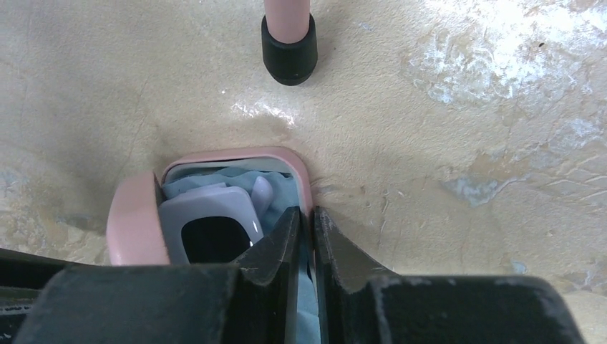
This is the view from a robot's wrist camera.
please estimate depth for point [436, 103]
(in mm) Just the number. 121
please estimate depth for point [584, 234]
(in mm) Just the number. 131
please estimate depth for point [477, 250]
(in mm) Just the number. 144
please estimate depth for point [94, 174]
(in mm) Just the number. 169
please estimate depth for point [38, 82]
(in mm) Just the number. 152
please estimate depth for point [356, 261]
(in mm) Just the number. 82
